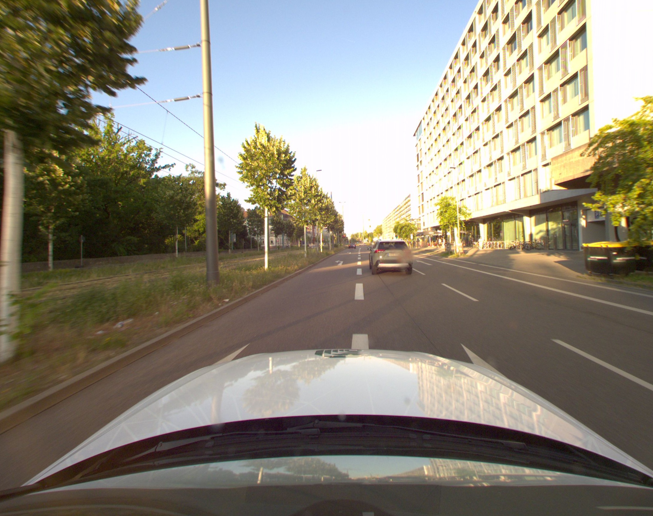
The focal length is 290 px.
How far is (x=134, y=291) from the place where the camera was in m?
6.53

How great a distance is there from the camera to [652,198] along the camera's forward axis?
8.70 m

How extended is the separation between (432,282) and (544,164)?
22.0 m

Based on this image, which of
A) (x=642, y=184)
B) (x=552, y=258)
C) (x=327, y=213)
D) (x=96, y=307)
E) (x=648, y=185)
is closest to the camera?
(x=96, y=307)

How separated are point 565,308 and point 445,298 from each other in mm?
2493

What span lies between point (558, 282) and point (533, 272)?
3.37m

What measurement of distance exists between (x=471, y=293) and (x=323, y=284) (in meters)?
4.84

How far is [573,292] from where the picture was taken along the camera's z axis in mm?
8171

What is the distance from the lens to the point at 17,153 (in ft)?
13.6

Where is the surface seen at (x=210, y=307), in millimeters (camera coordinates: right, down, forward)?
(-2584, 1055, 6508)

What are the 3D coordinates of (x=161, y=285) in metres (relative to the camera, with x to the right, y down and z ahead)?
(-4.28, 0.68, 7.60)

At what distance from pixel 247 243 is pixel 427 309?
68.3 m

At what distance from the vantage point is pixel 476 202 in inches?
1541

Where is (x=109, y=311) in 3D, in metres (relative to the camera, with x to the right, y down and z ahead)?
(-4.24, 1.02, 5.80)

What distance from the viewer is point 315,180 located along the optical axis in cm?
2284

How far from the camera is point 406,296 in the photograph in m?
7.96

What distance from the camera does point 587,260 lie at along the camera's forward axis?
36.1 feet

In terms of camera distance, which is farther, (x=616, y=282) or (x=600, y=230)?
(x=600, y=230)

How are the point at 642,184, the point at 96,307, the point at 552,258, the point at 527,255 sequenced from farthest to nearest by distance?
the point at 527,255 > the point at 552,258 > the point at 642,184 > the point at 96,307

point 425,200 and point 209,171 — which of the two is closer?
point 209,171

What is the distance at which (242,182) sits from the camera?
523 inches

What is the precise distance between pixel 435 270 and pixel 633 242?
7.31m

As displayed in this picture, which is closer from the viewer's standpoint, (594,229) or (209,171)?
(209,171)
